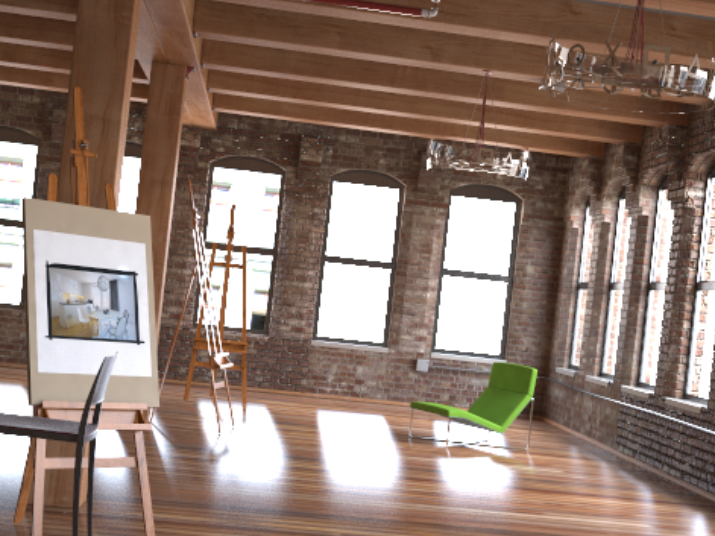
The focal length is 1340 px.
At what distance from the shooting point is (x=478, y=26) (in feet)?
29.1

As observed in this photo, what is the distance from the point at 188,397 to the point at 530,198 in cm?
503

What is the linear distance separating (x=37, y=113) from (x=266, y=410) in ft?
16.2

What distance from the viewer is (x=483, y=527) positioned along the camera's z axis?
7.90 metres

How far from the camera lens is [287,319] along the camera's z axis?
16513 millimetres

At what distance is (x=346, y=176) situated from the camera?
54.9ft

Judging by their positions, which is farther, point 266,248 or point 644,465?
point 266,248

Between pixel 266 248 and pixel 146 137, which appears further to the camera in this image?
pixel 266 248

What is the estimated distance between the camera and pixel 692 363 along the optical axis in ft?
38.3

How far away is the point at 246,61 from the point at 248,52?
8cm

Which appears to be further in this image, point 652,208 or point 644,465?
point 652,208

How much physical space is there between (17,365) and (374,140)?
5058 mm

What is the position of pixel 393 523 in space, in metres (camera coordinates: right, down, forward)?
(0.21, 1.47, 7.74)

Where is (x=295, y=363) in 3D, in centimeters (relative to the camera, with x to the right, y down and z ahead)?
(-75, 117, 1650)

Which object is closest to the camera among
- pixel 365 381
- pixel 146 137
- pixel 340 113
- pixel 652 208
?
pixel 146 137

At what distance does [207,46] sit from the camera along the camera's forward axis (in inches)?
459

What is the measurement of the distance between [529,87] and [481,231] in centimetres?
516

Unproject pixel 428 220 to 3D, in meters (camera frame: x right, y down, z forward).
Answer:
(0.89, -0.58, 16.65)

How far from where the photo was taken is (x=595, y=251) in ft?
49.1

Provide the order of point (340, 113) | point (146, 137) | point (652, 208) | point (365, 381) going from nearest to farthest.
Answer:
point (146, 137)
point (652, 208)
point (340, 113)
point (365, 381)

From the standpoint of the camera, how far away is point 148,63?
1175 centimetres

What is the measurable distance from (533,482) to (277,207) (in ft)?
23.7

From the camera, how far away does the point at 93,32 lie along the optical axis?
23.7 ft
